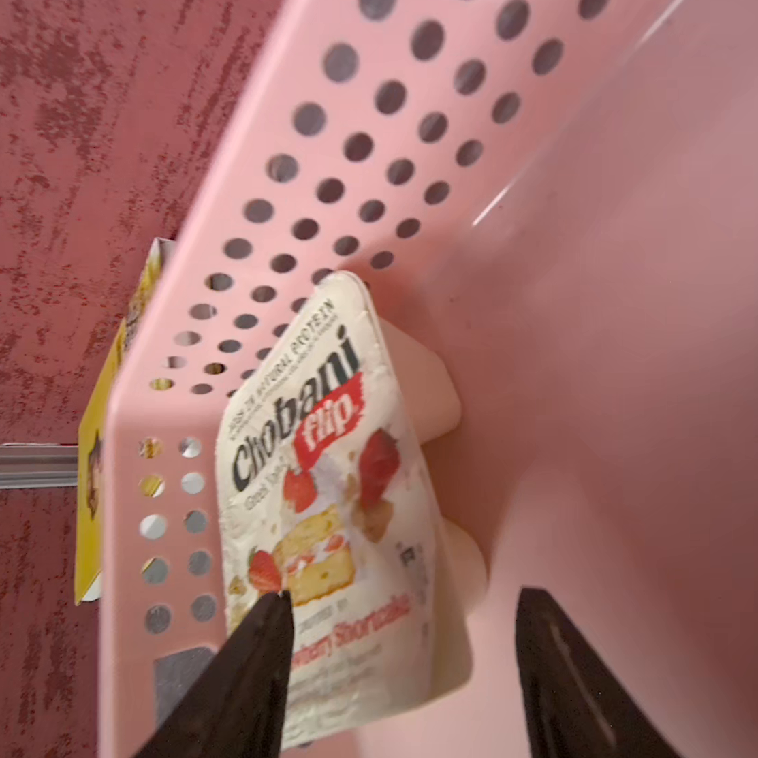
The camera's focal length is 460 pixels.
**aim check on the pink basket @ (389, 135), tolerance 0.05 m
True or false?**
false

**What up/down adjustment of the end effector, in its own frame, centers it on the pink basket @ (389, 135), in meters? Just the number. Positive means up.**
0.083

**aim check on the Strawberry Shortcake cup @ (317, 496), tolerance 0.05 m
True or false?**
true

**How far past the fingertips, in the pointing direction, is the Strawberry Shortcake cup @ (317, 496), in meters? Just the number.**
0.040

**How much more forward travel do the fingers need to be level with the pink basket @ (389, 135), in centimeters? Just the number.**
7.4

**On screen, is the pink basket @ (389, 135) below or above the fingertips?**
above

